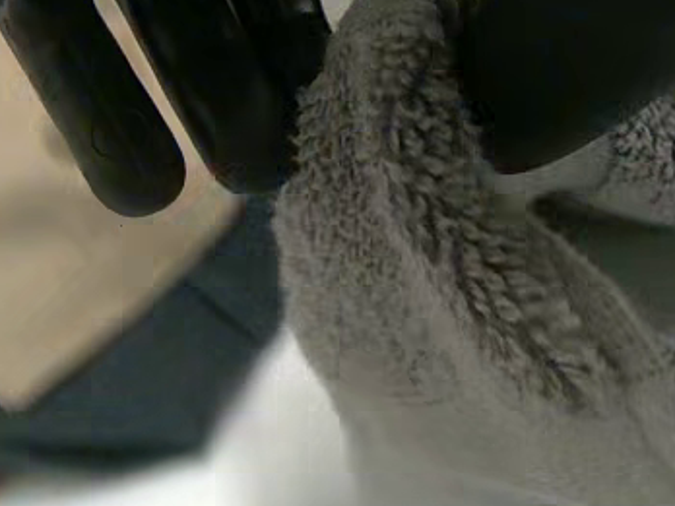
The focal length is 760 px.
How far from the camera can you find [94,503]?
0.277m

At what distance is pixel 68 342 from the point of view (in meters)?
0.284

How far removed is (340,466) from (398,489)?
2.4cm

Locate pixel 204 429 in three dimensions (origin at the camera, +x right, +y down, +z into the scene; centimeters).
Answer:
(-4.5, 6.0, 26.3)

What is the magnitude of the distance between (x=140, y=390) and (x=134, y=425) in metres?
0.014

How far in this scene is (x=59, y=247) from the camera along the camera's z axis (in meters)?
0.280

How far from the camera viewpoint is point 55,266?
0.281m

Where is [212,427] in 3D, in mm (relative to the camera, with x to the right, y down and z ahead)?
(-44, 62, 275)

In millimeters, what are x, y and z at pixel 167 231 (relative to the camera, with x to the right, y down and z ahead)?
(-67, -9, 303)

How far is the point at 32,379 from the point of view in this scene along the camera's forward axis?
0.280 metres

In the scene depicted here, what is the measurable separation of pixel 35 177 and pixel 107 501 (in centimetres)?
11.8

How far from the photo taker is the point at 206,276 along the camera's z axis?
1.038 feet

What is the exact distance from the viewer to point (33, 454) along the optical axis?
281mm

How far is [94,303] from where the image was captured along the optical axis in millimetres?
288

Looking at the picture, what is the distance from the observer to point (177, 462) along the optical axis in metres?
0.274

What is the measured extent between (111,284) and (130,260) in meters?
0.011
